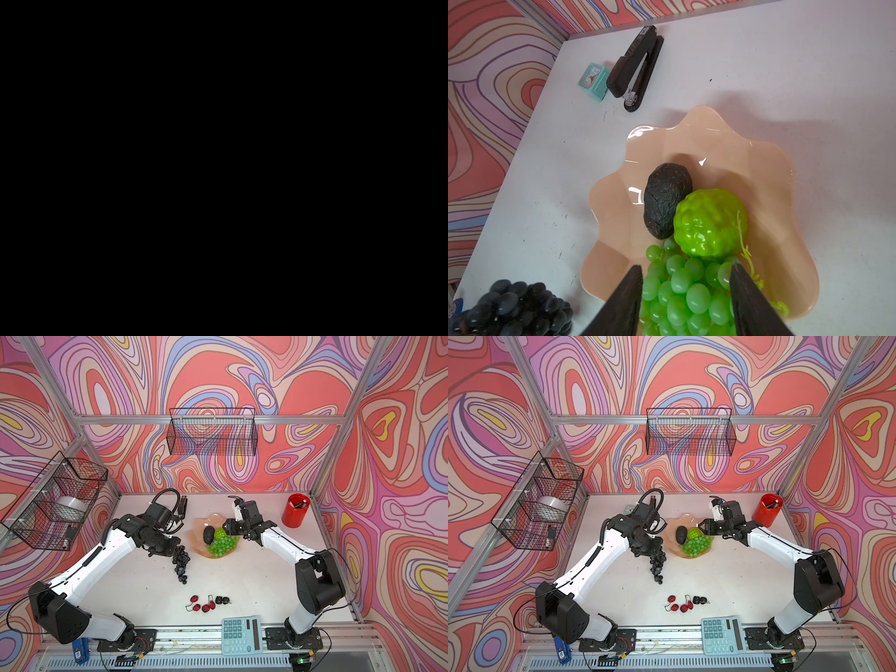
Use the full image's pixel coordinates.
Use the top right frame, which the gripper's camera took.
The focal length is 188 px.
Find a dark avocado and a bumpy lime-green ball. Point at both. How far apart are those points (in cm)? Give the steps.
Dark avocado: at (666, 198), depth ≈ 20.7 cm
Bumpy lime-green ball: at (707, 224), depth ≈ 16.4 cm
Gap across the image ≈ 4.3 cm
Depth gap = 20.7 − 16.4 = 4.3 cm
Total distance = √(gap across the image² + depth gap²) = √(4.3² + 4.3²) = 6.1 cm
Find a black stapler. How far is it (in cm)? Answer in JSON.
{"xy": [637, 66], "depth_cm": 33.8}
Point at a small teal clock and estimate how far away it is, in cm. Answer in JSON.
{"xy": [592, 80], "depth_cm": 39.5}
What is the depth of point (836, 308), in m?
0.172
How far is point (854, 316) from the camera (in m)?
0.166
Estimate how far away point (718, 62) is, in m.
0.302
